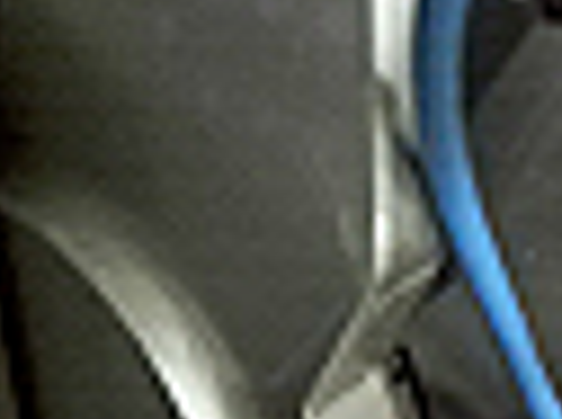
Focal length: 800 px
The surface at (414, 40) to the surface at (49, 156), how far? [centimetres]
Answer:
approximately 6.5 cm
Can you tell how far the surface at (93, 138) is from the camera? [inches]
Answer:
approximately 4.4 in
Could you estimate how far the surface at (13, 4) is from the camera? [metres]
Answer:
approximately 0.117 m
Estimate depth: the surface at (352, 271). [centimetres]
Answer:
approximately 9.4 cm
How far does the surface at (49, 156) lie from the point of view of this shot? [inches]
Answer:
approximately 4.7 in
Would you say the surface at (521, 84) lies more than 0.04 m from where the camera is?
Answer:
yep
